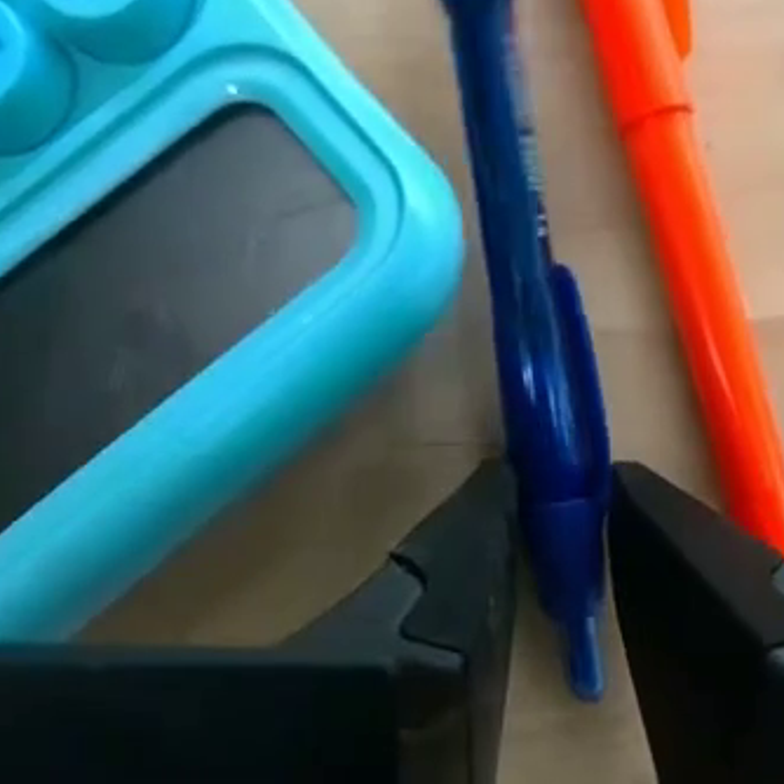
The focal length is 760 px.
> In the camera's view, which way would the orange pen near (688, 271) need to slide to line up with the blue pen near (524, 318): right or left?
left
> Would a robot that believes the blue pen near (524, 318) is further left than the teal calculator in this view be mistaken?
yes
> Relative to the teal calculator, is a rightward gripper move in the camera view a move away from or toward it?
away from
